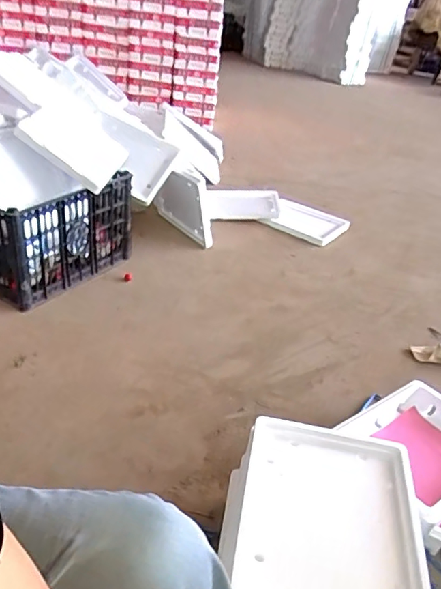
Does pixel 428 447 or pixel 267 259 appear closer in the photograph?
pixel 428 447

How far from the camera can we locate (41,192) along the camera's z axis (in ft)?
5.019

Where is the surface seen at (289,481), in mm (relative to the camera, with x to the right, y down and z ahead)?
(111, 301, 769)

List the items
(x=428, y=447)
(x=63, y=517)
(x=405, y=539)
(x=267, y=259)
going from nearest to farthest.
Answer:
1. (x=63, y=517)
2. (x=405, y=539)
3. (x=428, y=447)
4. (x=267, y=259)

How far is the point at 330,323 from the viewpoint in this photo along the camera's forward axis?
158.5cm

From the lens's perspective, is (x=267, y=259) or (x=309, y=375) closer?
(x=309, y=375)

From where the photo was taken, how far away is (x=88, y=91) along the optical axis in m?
2.039

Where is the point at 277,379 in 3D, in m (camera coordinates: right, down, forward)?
(0.151, 0.231, 1.322)

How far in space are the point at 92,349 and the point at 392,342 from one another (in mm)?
896

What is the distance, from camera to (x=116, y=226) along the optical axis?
168.1 centimetres

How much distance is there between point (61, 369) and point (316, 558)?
2.680ft

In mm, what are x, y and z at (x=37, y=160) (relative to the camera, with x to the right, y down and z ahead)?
(-520, -370, 1491)

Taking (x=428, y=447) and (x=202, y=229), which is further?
(x=202, y=229)

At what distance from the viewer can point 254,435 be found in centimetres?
83.5

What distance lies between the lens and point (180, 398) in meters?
1.189

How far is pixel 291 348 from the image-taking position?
145.9cm

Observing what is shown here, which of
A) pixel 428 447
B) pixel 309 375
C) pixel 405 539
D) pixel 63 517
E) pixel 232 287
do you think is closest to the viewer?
pixel 63 517

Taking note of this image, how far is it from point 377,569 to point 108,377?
2.563 feet

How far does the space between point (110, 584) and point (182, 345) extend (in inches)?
40.20

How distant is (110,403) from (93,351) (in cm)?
20.2

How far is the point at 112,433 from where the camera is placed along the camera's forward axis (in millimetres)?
1086

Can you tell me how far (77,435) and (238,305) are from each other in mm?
689

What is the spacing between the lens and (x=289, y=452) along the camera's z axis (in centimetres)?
81.7
